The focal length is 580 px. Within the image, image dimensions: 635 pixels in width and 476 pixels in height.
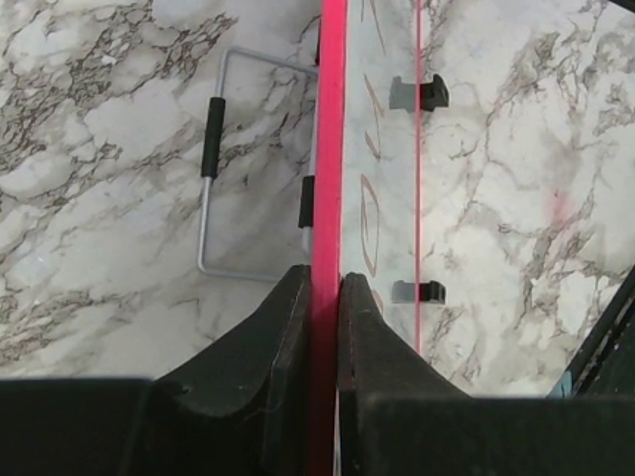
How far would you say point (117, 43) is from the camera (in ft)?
1.190

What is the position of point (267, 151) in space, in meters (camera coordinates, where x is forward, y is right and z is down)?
(0.393, -0.034, -0.059)

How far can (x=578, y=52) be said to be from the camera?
20.69 inches

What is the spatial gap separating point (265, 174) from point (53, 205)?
0.130 m

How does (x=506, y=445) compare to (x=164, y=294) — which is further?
(x=164, y=294)

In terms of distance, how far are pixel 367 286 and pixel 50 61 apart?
296 mm

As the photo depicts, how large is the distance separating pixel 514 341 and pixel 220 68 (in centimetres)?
30.4

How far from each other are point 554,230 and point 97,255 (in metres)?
0.362

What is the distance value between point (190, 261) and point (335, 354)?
0.934ft

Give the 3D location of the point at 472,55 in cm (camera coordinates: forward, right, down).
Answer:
(47.3, 13.0, -15.4)

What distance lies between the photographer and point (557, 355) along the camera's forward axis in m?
0.471

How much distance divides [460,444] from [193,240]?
34.5 cm

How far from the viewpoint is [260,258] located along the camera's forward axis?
382 mm

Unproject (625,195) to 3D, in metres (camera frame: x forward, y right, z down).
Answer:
(0.526, 0.291, -0.040)

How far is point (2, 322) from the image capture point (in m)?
0.322

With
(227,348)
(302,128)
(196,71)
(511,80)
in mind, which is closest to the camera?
(227,348)

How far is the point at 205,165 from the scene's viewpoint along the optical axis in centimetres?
37.2

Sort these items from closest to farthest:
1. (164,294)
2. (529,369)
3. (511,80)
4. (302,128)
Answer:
(164,294) < (302,128) < (529,369) < (511,80)

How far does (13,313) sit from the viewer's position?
32.5cm

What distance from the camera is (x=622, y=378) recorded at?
1.627 ft

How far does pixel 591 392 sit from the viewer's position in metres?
0.481

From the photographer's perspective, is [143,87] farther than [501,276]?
No
